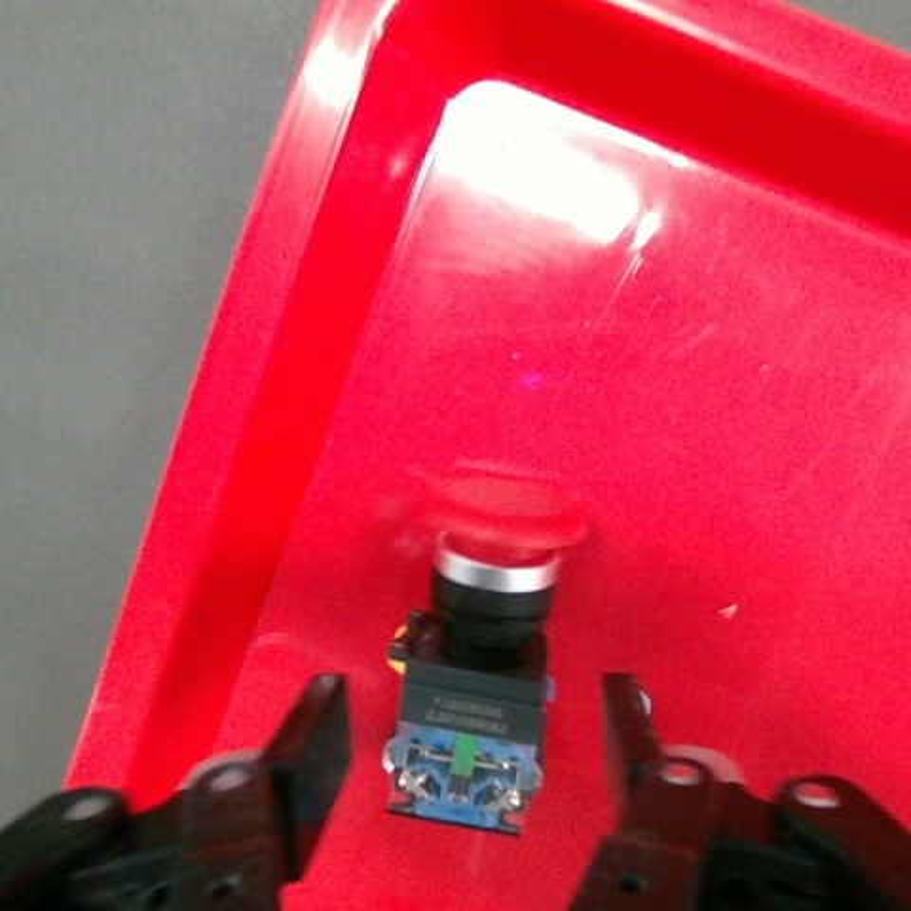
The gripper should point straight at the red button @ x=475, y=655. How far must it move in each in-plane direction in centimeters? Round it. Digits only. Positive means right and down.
+0, -2
